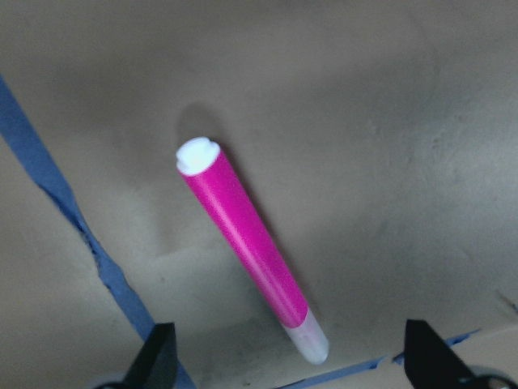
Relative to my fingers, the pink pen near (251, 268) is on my left.
